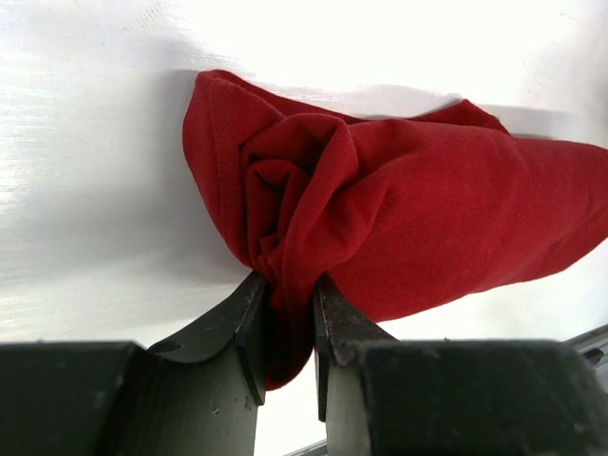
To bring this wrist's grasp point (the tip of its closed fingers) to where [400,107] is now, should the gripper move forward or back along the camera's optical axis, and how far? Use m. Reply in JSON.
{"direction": "forward", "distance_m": 0.037}

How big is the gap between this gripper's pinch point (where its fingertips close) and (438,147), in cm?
8.1

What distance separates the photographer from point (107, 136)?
0.430 ft

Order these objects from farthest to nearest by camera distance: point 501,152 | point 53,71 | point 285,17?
point 501,152, point 285,17, point 53,71

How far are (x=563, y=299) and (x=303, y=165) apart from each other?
405 mm

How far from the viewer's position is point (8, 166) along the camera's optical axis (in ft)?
0.40

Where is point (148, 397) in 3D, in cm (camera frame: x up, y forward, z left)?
(-2.1, 4.7, 2.0)

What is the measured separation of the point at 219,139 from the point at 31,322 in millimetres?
107

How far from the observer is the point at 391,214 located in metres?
0.14

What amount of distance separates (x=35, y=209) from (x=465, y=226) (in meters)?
0.17

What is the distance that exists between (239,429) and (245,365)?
0.02 metres

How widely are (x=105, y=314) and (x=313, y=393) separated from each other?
0.512ft

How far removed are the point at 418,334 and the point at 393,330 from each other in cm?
3.3

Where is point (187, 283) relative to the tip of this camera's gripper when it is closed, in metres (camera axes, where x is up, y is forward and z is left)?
(-0.007, 0.024, 0.050)

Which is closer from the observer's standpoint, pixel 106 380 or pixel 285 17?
pixel 106 380

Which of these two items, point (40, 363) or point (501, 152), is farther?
point (501, 152)

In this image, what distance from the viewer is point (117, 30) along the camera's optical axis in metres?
0.12

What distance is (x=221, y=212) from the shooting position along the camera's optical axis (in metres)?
0.13

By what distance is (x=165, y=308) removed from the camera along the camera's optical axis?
0.568 feet

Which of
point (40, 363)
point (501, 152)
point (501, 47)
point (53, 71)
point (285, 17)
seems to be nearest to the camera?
point (40, 363)

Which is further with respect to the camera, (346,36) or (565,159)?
(565,159)

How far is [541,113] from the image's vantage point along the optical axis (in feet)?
0.79

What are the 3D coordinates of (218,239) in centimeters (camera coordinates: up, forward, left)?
(-0.3, 17.0, 4.0)

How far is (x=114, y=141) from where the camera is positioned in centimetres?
13.3

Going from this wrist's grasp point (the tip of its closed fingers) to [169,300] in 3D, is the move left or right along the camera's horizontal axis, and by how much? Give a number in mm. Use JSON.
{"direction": "left", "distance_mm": 58}

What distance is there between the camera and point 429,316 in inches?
11.28

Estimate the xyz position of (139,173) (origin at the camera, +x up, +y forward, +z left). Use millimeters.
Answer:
(23, 142, 64)
